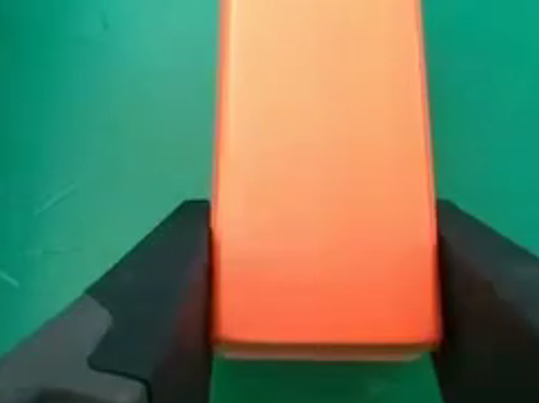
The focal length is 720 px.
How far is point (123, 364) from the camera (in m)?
0.062
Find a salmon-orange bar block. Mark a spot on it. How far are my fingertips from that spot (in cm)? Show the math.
Where the fingertips would meet: at (315, 244), depth ≈ 11.0 cm
Salmon-orange bar block: at (324, 181), depth ≈ 9.5 cm
Ahead = object depth - fingertip depth = 9.5 - 11.0 = -1.5 cm
Right of the fingertips ≈ 0.0 cm
Down from the fingertips ≈ -1.1 cm
Distance = √(ahead² + right² + down²) = √((-1.5)² + 0.0² + (-1.1)²) = 1.9 cm
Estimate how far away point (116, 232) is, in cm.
12.7
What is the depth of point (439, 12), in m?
0.139
